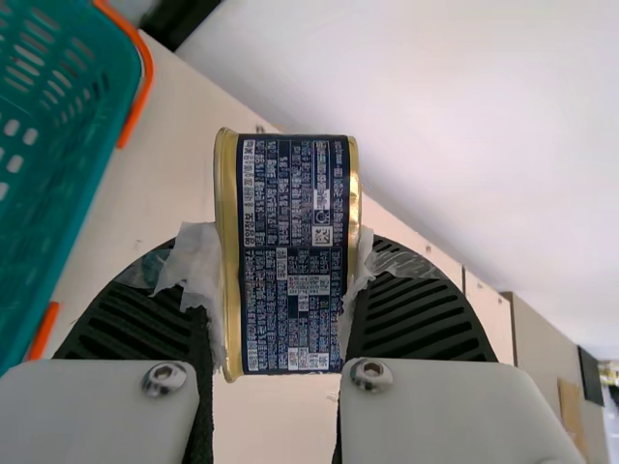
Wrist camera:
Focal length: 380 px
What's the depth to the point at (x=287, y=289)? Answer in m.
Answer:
0.121
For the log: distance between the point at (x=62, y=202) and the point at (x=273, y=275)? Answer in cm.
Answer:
21.1
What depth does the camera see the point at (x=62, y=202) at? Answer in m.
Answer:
0.256
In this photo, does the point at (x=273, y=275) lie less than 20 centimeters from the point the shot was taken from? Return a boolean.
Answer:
true
